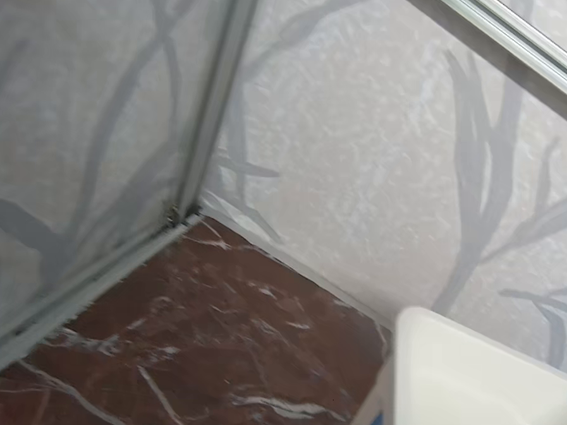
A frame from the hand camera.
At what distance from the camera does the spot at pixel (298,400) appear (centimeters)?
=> About 46.4 centimeters from the camera.
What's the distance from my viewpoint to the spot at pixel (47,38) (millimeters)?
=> Close to 379 millimeters.
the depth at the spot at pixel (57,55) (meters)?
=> The spot at pixel (57,55) sits about 0.393 meters away.
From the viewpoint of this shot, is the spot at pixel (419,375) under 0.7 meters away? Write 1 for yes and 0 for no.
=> 1
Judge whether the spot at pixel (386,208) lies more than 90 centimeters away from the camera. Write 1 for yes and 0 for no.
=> 0
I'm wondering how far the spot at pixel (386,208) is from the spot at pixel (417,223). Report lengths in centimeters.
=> They're about 4.6 centimeters apart.
